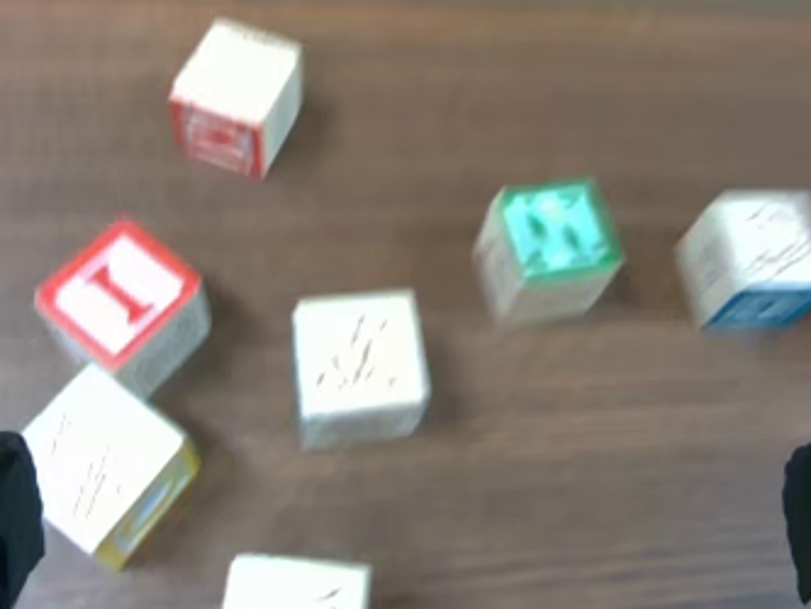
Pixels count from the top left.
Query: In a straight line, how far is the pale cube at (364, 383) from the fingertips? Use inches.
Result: 4.0
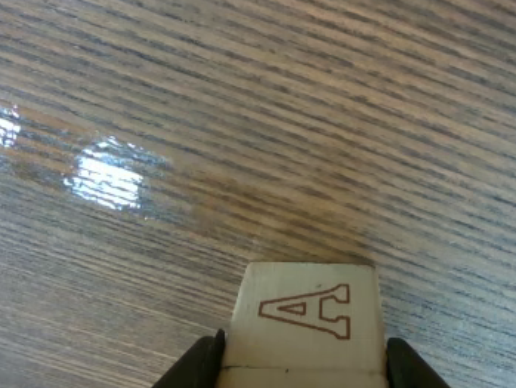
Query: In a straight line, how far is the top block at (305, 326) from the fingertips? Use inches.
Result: 0.3
